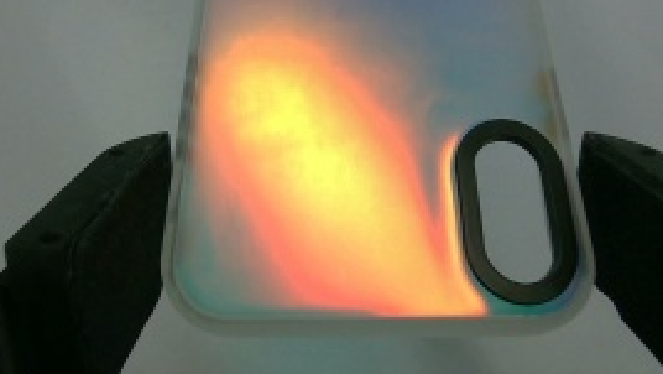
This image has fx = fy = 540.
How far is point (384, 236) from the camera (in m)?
0.080
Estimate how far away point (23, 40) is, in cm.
20.4
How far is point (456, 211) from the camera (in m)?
0.081
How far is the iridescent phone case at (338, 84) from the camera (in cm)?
9.2
